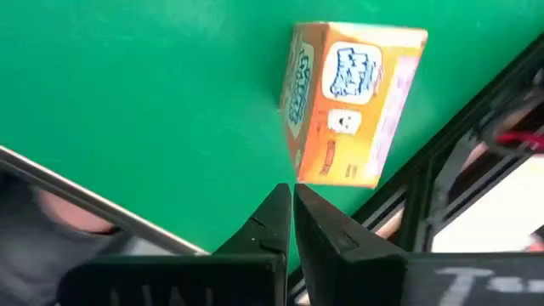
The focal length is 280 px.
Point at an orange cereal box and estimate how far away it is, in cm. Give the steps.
Position in the image: (353, 102)
Edges: (336, 185), (360, 24)
Apparent span = √((360 − 336)² + (185 − 24)²) = 163 px
Real span ≈ 6.8 cm
Depth = focal length × real span / apparent span = 280 × 6.8 / 163 = 11.7 cm
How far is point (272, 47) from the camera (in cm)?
22.2
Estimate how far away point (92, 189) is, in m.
0.27
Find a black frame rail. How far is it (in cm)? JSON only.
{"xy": [459, 161], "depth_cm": 24.4}
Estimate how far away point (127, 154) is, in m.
0.26
